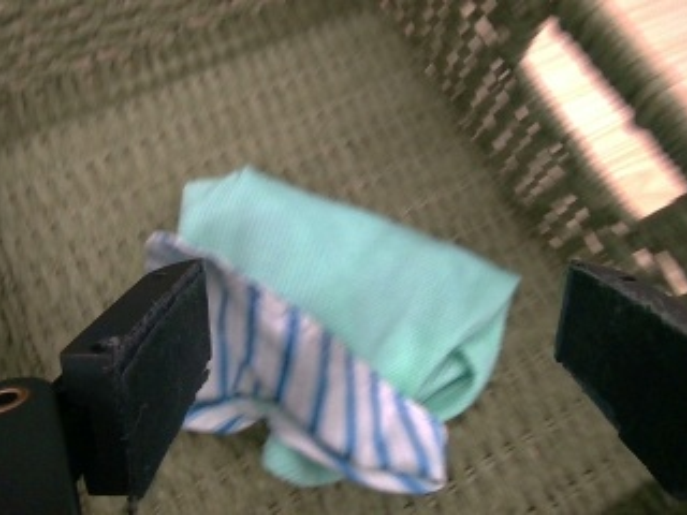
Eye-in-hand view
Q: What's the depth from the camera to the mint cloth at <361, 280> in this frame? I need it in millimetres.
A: 214 millimetres.
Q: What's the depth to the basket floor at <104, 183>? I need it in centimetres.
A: I'd say 25.2 centimetres.
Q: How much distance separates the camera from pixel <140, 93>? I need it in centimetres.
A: Approximately 27.0 centimetres.
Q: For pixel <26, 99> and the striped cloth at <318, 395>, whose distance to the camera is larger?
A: Pixel <26, 99>, by depth.
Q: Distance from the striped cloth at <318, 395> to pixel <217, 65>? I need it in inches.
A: Roughly 8.0 inches.
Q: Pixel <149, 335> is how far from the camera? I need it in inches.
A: Estimated at 2.8 inches.
